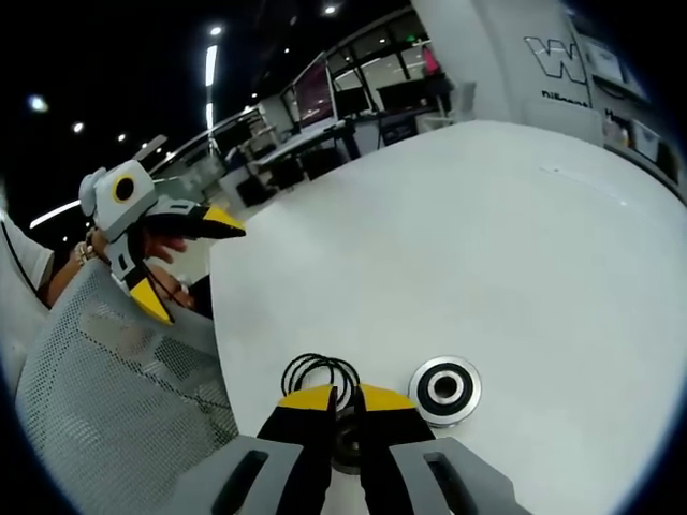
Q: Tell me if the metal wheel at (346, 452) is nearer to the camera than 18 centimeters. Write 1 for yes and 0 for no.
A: 1
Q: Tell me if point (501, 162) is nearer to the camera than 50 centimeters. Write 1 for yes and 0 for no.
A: 1
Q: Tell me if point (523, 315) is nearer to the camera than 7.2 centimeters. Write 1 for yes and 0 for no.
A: 0
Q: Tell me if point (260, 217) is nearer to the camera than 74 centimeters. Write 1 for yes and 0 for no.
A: 1
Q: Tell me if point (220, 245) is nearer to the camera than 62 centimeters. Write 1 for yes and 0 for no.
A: 1
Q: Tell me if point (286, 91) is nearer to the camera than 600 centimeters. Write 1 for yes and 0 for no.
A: 1
